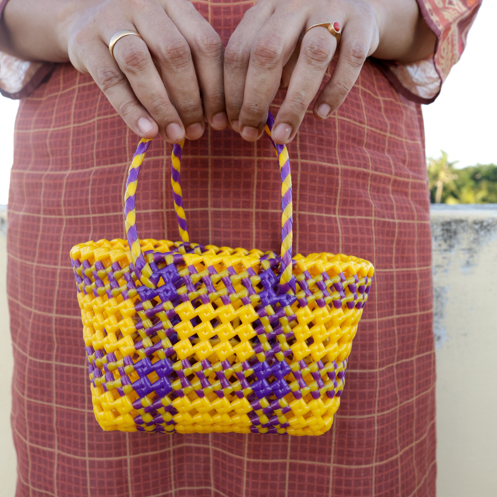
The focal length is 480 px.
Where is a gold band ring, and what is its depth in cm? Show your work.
Position in the image: (330, 29)
Edges: (309, 26), (341, 32)
Size in the image = sqrt((341 - 309)^2 + (32 - 26)^2) = 33 px
Actual size: about 2.0 cm
Distance from the camera = focal length * actual size / size in the image = 480 * 2.0 / 33 = 29.1 cm
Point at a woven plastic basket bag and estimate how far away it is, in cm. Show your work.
Position in the image: (215, 328)
Edges: (83, 313), (351, 341)
Size in the image = sqrt((351 - 83)^2 + (341 - 313)^2) = 269 px
Actual size: about 17.8 cm
Distance from the camera = focal length * actual size / size in the image = 480 * 17.8 / 269 = 31.8 cm
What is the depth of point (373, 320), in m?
0.409
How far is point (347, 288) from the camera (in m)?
0.334
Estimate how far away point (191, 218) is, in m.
0.389
